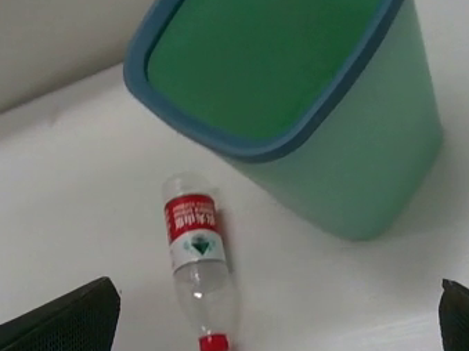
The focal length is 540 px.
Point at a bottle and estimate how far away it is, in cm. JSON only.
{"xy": [202, 274], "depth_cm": 61.6}
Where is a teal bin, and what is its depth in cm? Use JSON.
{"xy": [278, 51], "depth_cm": 57.1}
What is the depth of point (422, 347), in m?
0.55
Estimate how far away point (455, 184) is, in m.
0.59
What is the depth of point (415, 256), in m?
0.58
